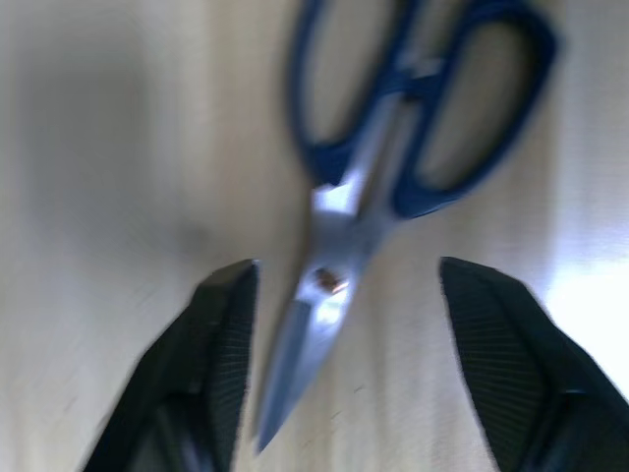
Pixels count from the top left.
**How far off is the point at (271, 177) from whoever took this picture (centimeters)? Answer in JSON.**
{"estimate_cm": 13.7}

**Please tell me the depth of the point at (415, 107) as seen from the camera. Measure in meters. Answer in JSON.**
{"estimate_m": 0.125}

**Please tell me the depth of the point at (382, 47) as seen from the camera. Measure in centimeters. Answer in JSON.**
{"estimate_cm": 12.8}

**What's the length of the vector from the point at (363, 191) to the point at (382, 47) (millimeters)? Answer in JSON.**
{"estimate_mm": 48}

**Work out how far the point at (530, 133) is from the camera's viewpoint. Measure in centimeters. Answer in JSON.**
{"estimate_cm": 12.8}

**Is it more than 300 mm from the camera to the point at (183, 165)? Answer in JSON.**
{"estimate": false}

